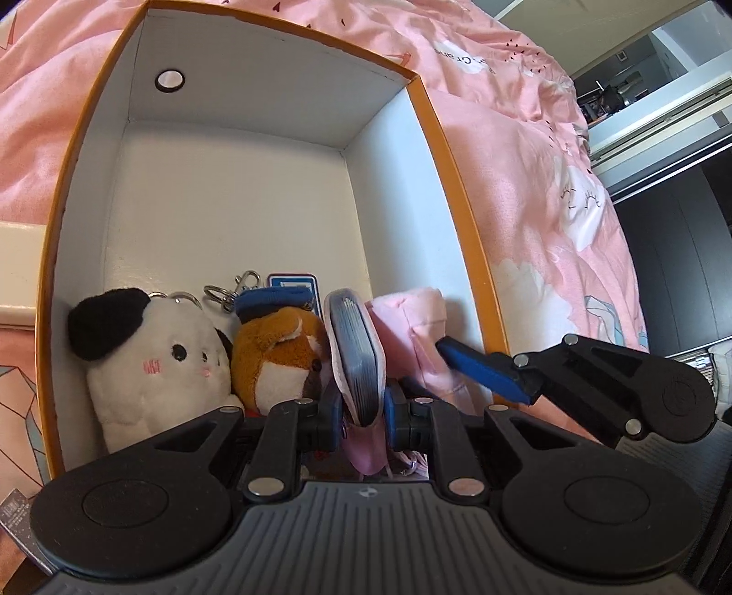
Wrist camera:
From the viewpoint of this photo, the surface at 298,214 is 10.4 inches away.
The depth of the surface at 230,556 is 1.6 inches.
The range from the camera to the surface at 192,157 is 8.7 inches.
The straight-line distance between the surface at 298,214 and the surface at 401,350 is 6.1 inches.
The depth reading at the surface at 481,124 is 12.1 inches.
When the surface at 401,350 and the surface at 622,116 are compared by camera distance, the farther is the surface at 622,116.
